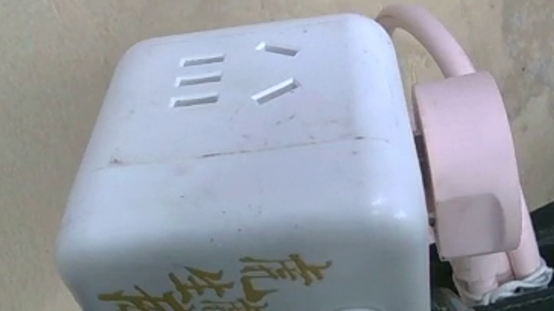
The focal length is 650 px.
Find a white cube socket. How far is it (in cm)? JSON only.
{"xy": [243, 238], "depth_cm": 9.2}
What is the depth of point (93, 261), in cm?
9.4
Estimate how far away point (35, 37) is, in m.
0.230
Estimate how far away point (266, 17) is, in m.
0.282
